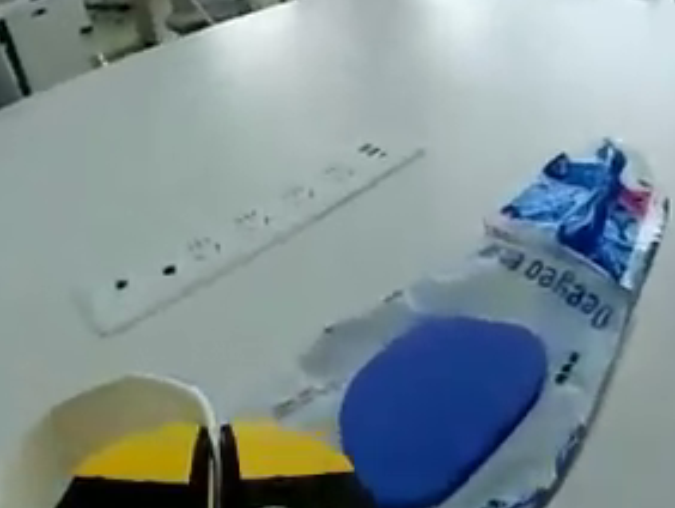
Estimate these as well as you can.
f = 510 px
Q: I'd like the distance from the camera to the white table at (34,207). Report lengths in cm. Digits only.
A: 39.5
Q: In three-dimensional space, how far apart are the blue disc at (441,403) and the white power strip at (252,231), in cm? Digits only.
A: 18.7
Q: The blue disc at (441,403) is it farther from camera than the blue-patterned pack at (585,207)?
A: no
Q: Distance of the surface at (587,149) from the lens, in cm? Digits only.
A: 39.3
Q: The white power strip at (252,231): less than 50 centimeters from camera?
A: yes
